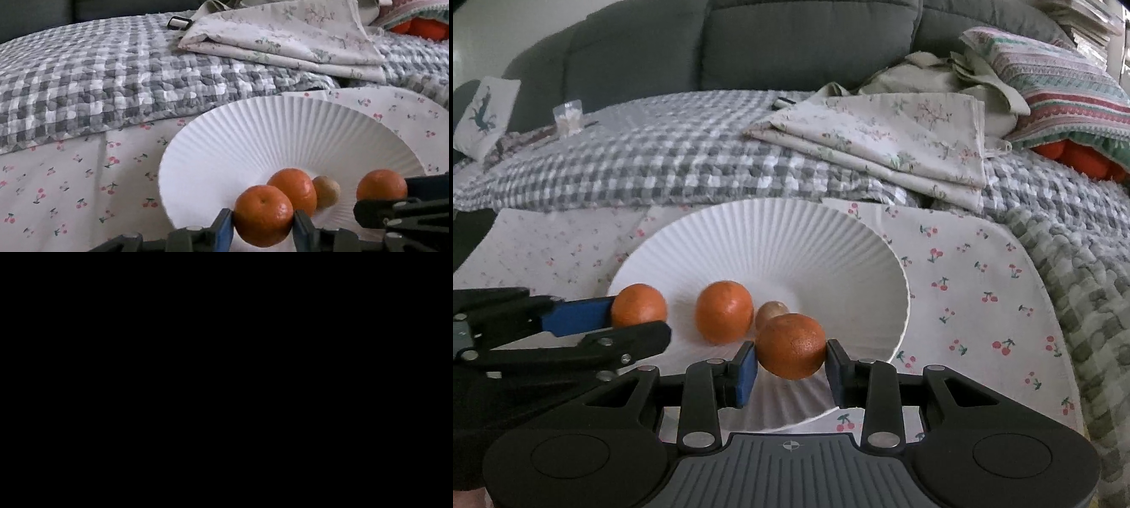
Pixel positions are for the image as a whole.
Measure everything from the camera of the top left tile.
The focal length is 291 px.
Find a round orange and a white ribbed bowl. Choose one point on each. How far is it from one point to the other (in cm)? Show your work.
Round orange: at (263, 215), depth ≈ 14.2 cm
White ribbed bowl: at (229, 135), depth ≈ 27.0 cm
Difference in the image plane ≈ 5.6 cm
Depth difference = 27.0 − 14.2 = 12.8 cm
Distance = √(difference in the image plane² + depth difference²) = √(5.6² + 12.8²) = 14.0 cm
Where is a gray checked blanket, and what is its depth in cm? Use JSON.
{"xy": [92, 89], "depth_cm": 30.8}
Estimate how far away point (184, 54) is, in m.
0.376
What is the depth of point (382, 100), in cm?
36.3
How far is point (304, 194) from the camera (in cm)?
20.0
